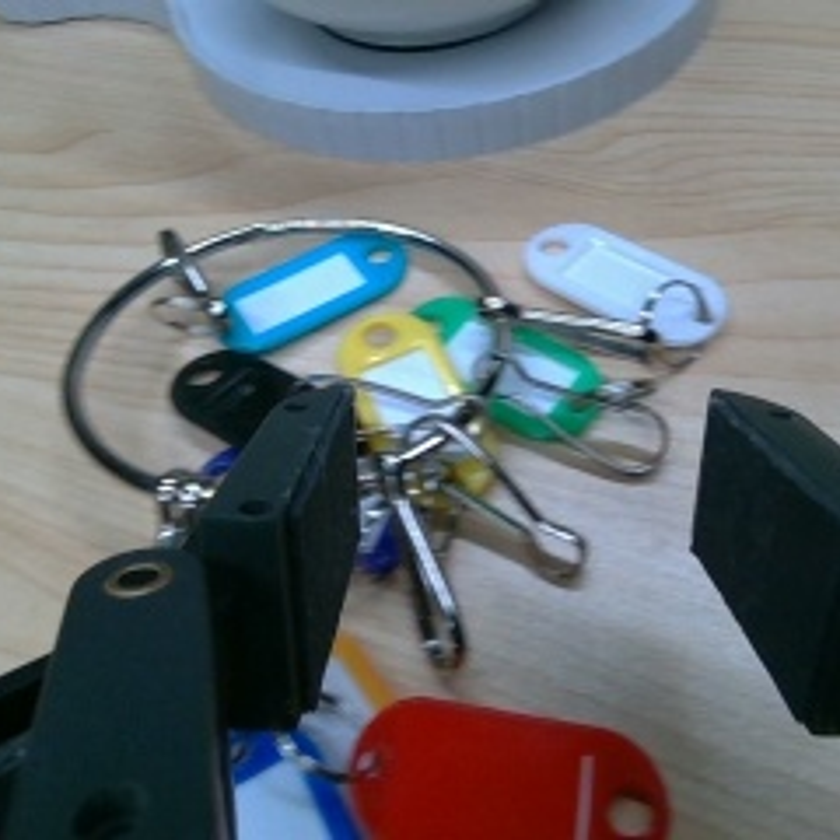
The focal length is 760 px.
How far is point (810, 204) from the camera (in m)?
0.177
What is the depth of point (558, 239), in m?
0.177
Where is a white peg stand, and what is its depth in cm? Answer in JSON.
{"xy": [348, 99], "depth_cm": 19.5}
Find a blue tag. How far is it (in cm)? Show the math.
Pixel: (313, 288)
Edges: (228, 329), (402, 248)
Apparent size = sqrt((402 - 228)^2 + (329 - 248)^2) = 192 px
Real size ≈ 4.4 cm
Distance from the camera = focal length * real size / apparent size = 760 * 4.4 / 192 = 17.4 cm
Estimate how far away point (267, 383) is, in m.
0.160
